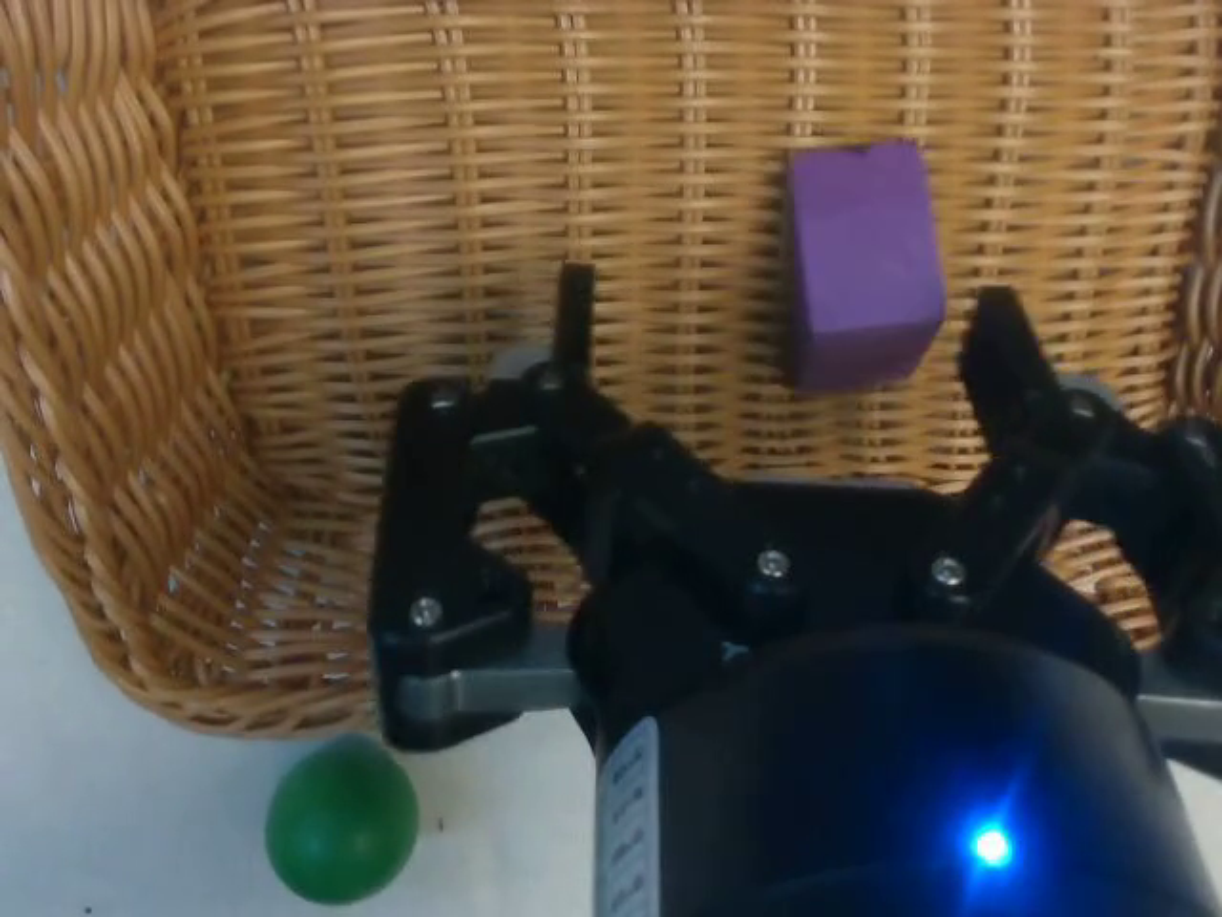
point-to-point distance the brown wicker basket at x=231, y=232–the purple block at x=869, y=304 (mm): 143
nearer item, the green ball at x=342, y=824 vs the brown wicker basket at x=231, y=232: brown wicker basket
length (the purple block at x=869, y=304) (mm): 57
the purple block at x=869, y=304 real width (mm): 31
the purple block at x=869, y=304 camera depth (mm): 256
